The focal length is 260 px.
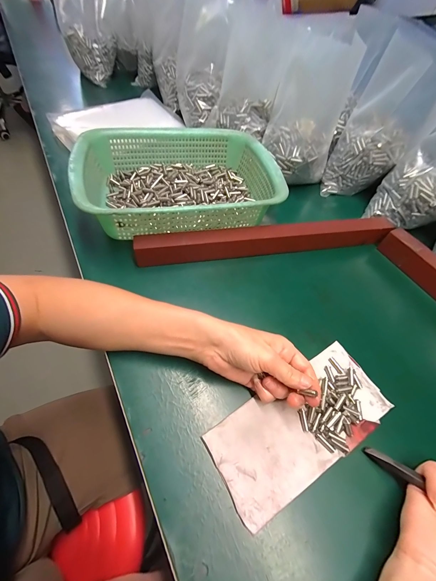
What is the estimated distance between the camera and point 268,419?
0.869ft

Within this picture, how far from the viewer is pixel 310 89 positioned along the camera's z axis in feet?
1.389

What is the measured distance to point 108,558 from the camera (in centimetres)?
40.5

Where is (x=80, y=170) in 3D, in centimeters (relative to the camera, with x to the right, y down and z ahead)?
(-18.3, -16.1, 34.1)

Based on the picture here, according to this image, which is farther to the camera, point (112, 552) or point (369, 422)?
point (112, 552)

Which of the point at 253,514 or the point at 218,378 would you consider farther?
the point at 218,378

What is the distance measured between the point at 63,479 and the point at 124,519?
0.138 meters

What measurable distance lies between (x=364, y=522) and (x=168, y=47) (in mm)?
838

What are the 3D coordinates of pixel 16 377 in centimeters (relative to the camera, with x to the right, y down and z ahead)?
(-44.0, 18.9, 55.8)

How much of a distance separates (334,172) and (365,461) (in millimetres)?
459

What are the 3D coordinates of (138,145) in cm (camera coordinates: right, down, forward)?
(-13.5, -24.7, 43.6)

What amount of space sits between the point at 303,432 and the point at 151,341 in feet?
0.595

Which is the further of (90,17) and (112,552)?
(90,17)

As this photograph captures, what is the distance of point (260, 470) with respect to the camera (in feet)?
0.784

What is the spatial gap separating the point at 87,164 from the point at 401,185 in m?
0.496

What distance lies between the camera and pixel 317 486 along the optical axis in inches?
10.43

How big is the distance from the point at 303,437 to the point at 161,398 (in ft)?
0.494

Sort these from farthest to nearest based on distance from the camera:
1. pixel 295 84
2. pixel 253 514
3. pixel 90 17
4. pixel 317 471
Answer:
pixel 90 17, pixel 295 84, pixel 317 471, pixel 253 514

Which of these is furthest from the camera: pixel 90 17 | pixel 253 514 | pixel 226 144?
pixel 90 17

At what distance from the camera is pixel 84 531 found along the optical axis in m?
0.419

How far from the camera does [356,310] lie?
0.513m

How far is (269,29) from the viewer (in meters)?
0.392

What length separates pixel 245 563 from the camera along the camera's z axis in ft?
0.675
